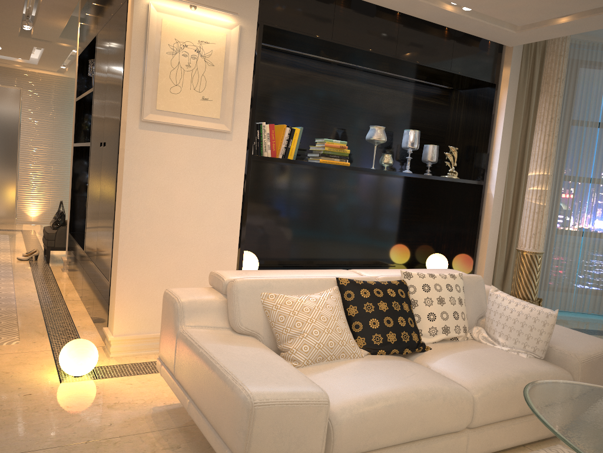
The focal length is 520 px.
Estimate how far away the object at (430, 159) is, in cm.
508.6
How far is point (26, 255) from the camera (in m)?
6.12
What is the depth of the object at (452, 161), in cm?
489.5
